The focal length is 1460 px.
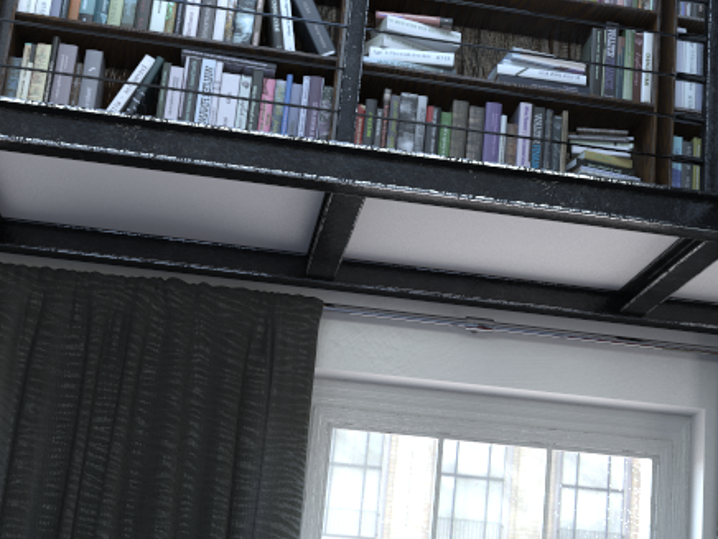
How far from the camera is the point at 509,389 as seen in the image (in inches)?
162

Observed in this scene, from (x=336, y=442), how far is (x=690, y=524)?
41.2 inches

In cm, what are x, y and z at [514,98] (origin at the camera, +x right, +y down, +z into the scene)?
(44, -48, 410)

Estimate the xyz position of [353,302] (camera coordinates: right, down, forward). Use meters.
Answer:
(-0.01, 0.09, 4.11)

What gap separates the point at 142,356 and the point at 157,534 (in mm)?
467

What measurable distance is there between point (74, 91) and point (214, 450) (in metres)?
1.00

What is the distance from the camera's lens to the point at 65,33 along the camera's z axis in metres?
4.00

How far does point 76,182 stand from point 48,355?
0.51m

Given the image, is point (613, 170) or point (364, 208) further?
point (613, 170)

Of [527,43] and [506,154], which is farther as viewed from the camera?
[527,43]

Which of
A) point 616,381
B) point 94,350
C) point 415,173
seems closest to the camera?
point 415,173

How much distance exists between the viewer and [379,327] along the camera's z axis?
161 inches

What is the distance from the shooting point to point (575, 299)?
4125 mm

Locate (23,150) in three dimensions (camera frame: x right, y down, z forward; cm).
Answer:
(-71, -25, 319)

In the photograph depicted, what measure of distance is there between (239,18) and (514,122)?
2.65 ft

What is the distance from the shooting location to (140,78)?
12.9 ft

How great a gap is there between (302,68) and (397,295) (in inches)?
26.9

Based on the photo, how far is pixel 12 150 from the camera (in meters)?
3.20

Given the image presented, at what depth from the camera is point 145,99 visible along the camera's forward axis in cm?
397

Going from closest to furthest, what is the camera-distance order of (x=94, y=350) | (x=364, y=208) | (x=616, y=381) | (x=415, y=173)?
(x=415, y=173)
(x=364, y=208)
(x=94, y=350)
(x=616, y=381)

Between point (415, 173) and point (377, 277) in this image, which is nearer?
point (415, 173)

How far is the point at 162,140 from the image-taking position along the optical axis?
3197 millimetres

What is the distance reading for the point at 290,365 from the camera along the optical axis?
394 cm
